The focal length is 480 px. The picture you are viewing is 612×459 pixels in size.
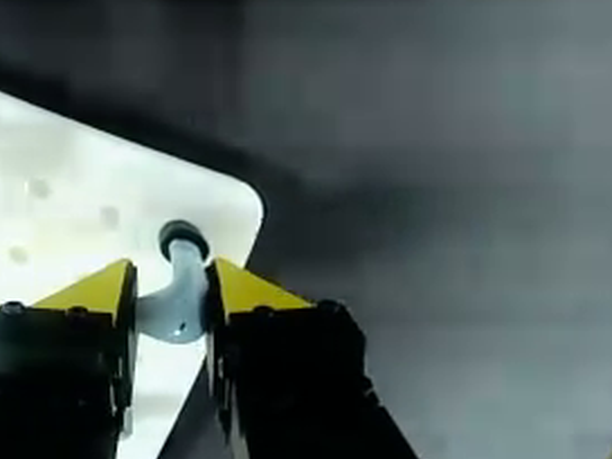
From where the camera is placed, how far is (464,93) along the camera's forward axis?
0.16m

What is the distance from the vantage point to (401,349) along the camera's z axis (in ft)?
0.58

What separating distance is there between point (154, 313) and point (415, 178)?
0.10m

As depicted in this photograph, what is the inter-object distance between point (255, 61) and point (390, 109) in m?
0.05

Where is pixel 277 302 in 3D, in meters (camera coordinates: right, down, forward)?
(-0.005, 0.015, 0.099)

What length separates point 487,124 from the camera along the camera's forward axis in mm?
169

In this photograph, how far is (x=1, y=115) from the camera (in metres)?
0.10

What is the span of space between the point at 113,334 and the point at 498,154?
0.490 ft

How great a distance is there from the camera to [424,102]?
0.16 meters

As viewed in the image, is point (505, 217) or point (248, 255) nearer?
point (248, 255)

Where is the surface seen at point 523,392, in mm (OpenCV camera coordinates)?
(113, 89, 218)

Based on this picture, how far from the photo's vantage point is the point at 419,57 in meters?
0.15

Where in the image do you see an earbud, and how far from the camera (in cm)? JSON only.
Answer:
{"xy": [176, 307], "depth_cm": 10.1}

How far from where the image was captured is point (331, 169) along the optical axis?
14.8 cm

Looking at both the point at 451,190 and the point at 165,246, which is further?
the point at 451,190

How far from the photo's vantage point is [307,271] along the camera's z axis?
0.500ft

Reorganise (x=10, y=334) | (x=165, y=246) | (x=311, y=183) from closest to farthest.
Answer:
(x=10, y=334) < (x=165, y=246) < (x=311, y=183)
